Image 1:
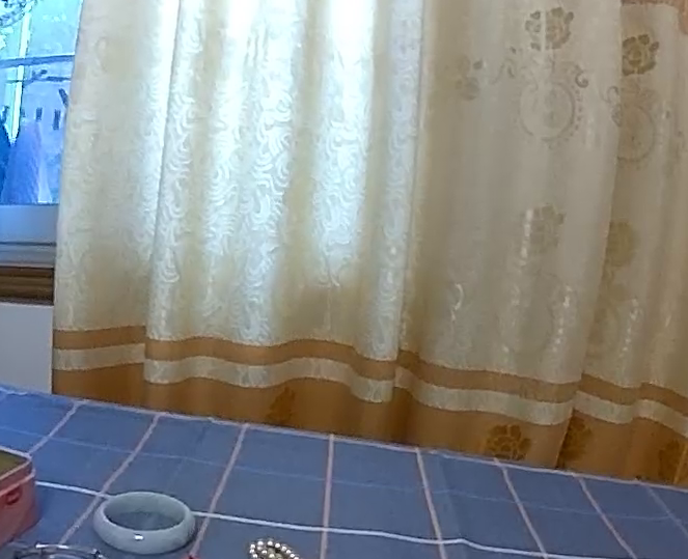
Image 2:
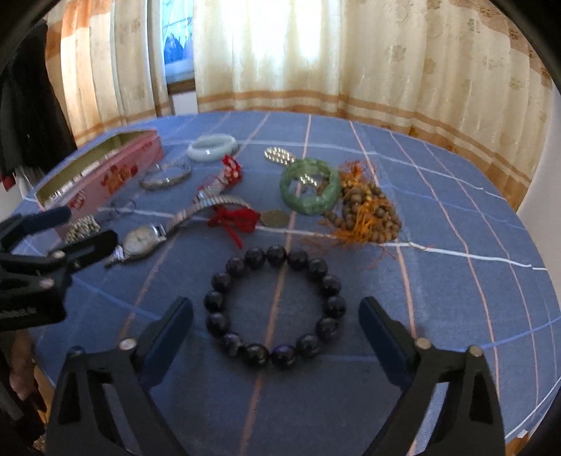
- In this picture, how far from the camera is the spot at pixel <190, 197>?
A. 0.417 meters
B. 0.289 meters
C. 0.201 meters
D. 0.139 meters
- C. 0.201 meters
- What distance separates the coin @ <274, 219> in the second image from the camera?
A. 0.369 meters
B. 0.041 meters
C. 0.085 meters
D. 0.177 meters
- D. 0.177 meters
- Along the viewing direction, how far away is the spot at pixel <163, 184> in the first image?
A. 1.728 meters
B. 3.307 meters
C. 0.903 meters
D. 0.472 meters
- C. 0.903 meters
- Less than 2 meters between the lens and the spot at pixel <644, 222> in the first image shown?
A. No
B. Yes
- B. Yes
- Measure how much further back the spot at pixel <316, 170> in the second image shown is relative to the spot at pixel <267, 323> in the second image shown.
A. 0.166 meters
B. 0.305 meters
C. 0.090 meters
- C. 0.090 meters
